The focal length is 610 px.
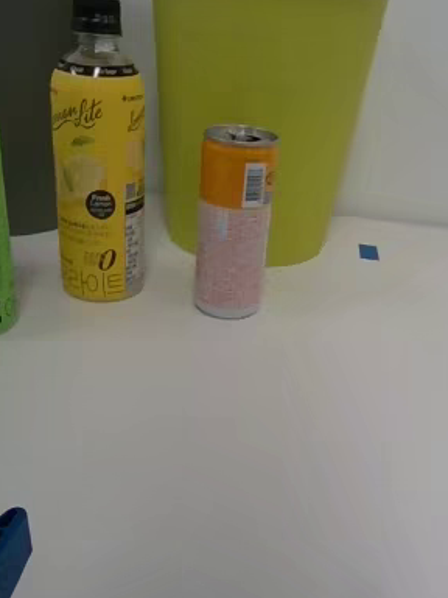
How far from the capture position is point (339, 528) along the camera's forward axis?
0.293 metres

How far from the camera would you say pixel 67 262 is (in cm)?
46.9

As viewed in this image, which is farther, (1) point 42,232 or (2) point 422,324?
(1) point 42,232

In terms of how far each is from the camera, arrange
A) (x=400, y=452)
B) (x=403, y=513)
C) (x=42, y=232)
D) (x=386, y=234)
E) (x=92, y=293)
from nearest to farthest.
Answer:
(x=403, y=513), (x=400, y=452), (x=92, y=293), (x=42, y=232), (x=386, y=234)

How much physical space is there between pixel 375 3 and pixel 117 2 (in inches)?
7.81

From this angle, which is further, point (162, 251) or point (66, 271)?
point (162, 251)

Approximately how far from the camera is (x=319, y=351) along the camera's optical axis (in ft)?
1.446

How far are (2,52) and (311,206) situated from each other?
11.02 inches

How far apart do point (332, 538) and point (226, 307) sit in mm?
212

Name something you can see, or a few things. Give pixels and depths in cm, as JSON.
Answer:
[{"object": "orange-and-white can", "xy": [234, 220], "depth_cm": 42.9}]

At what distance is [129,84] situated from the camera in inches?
16.50

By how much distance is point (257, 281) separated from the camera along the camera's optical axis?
0.462 metres

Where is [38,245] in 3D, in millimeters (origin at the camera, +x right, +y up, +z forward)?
(-168, 48, 566)

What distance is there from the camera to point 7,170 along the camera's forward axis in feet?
1.787

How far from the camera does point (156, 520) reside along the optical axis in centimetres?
29.0

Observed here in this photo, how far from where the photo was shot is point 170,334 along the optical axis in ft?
1.460

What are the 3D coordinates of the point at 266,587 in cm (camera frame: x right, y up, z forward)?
(1.9, -12.8, 26.1)

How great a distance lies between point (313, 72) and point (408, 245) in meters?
0.239
